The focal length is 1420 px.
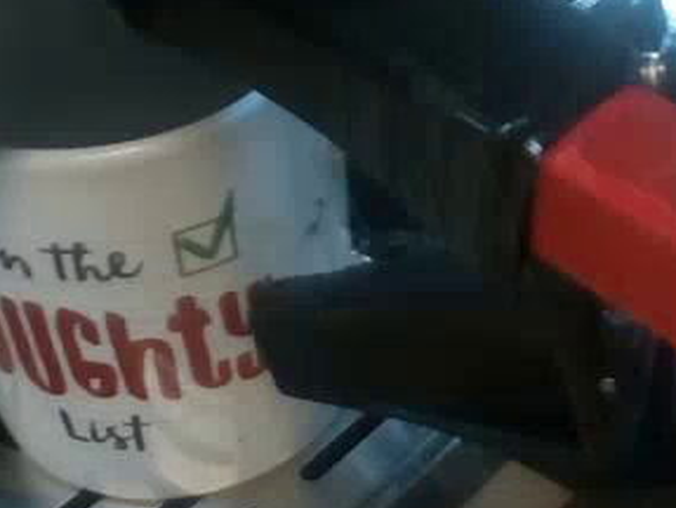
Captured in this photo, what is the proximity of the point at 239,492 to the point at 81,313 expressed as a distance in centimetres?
6.1

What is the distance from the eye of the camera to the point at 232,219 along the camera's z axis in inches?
10.04

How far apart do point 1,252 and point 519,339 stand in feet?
0.30

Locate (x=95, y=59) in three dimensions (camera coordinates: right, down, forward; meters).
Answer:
(-0.040, -0.032, 0.252)

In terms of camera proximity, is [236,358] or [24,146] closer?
[24,146]

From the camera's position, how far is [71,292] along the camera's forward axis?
257 mm

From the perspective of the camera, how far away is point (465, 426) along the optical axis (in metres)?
0.24

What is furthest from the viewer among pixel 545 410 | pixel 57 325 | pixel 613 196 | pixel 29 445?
pixel 29 445

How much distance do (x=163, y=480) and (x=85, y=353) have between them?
0.132 feet

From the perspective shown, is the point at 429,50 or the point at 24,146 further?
the point at 24,146

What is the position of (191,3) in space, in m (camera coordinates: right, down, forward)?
(-0.019, -0.033, 0.197)

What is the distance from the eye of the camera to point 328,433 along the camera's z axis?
12.20 inches

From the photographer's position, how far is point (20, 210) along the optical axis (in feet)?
0.81

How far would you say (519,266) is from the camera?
172 mm

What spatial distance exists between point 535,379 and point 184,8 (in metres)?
0.08

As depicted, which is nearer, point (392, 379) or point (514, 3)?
point (514, 3)

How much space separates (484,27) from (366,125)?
0.02 metres

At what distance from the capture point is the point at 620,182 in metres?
0.16

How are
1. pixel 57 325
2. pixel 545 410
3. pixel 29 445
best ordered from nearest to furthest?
pixel 545 410 → pixel 57 325 → pixel 29 445

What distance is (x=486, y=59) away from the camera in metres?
0.17

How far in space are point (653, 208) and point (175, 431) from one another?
15.1 cm

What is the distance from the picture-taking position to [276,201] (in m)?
0.26

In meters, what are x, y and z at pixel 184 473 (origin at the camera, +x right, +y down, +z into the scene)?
(-0.031, 0.045, 0.295)
